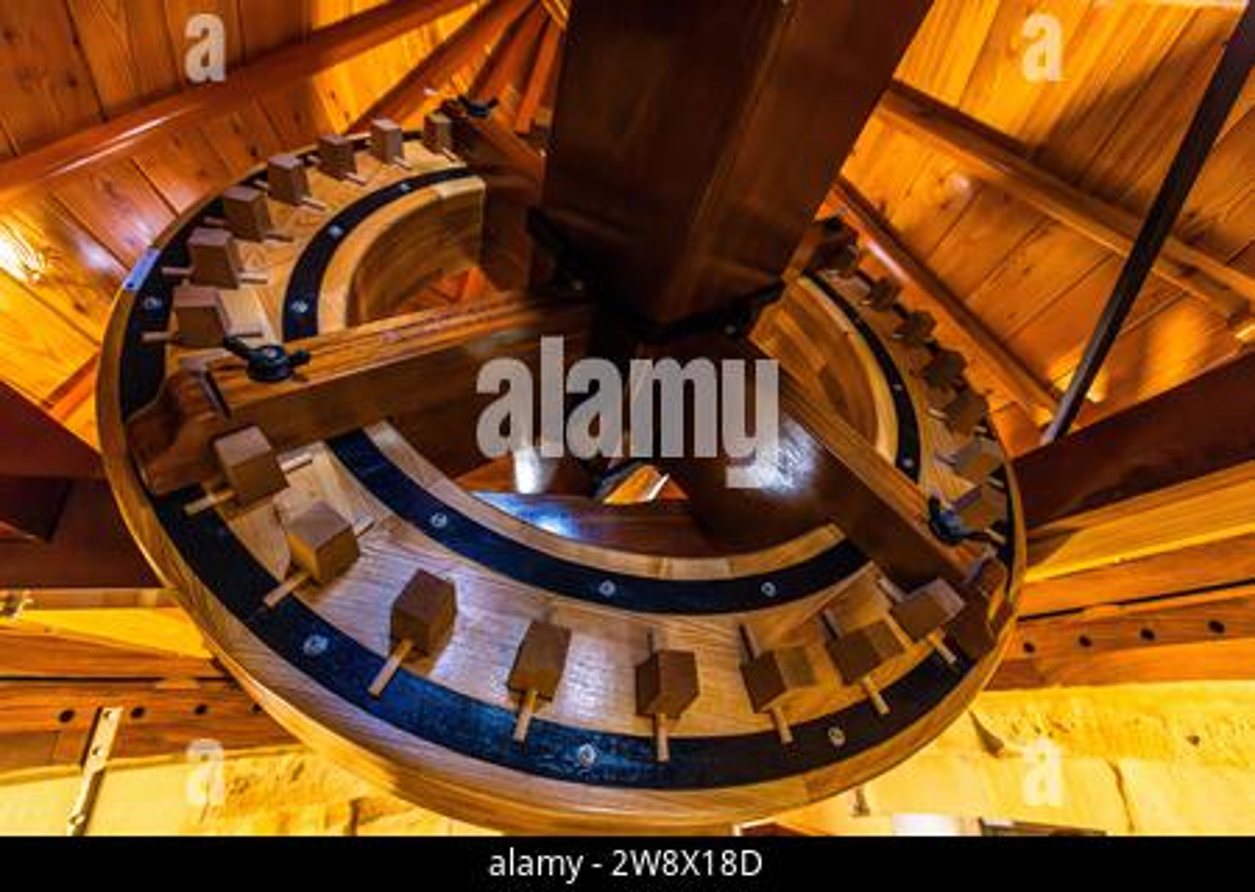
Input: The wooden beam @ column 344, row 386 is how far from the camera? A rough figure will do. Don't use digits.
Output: one hundred thirty-eight centimetres
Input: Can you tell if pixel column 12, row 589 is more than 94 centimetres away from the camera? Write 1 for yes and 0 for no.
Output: 1
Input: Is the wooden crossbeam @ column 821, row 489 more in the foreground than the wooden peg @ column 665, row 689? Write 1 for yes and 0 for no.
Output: 0
